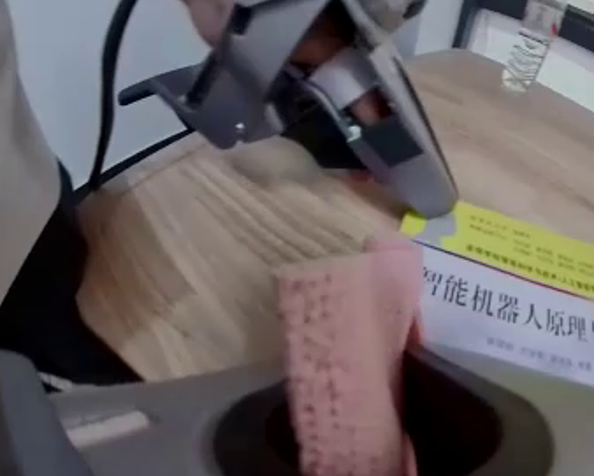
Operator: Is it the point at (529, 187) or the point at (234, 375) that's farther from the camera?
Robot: point at (529, 187)
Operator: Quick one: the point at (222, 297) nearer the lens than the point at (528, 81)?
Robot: yes
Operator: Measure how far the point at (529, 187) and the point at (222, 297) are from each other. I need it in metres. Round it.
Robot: 0.26
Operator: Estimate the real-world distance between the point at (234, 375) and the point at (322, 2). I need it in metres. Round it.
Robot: 0.12
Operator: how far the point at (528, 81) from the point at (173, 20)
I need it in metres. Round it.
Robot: 1.31
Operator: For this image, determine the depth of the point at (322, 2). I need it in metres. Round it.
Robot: 0.07
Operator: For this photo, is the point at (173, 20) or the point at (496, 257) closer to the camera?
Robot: point at (496, 257)
